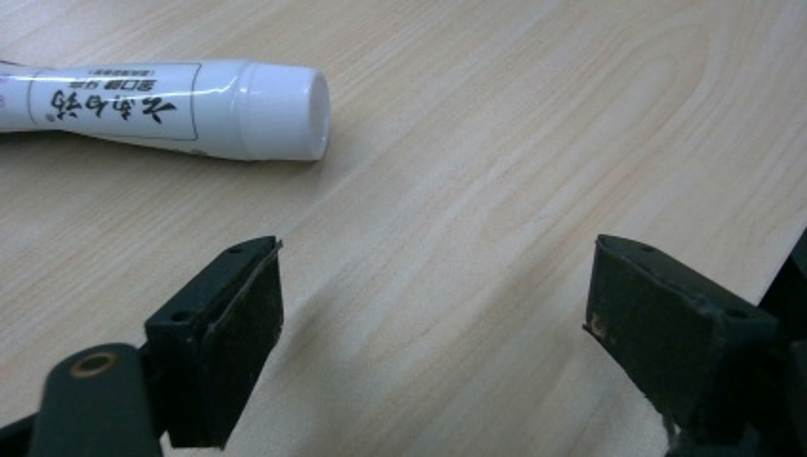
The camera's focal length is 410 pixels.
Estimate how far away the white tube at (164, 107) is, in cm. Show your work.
Real size ~ 2.3 cm
Endpoints: (164, 63), (164, 147)
Size in pixels = 147 - 63 = 84 px
Depth = focal length * real size / size in pixels = 410 * 2.3 / 84 = 11.2 cm
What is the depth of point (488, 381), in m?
0.104
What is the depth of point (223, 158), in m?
0.134
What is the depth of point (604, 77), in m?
0.146
